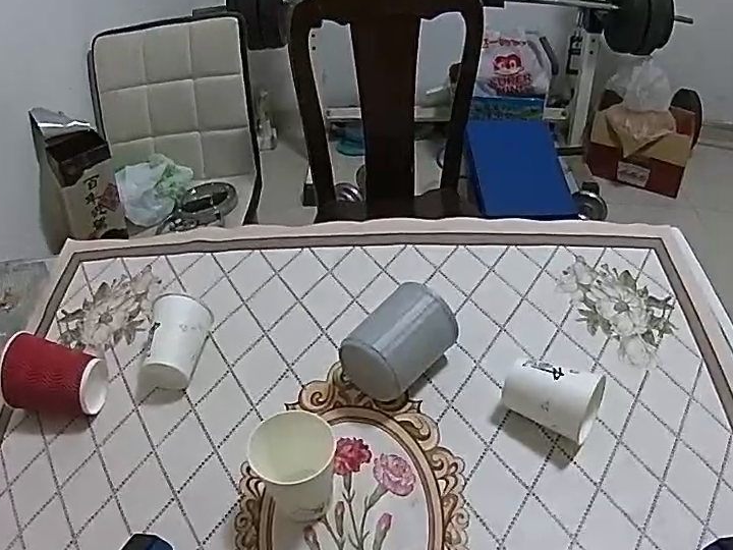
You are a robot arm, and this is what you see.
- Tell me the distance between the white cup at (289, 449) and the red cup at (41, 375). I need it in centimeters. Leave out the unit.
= 30.5
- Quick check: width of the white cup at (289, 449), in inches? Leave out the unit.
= 2.8
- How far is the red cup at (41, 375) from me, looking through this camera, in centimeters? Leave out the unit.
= 56.7
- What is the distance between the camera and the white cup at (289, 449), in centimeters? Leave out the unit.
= 51.1
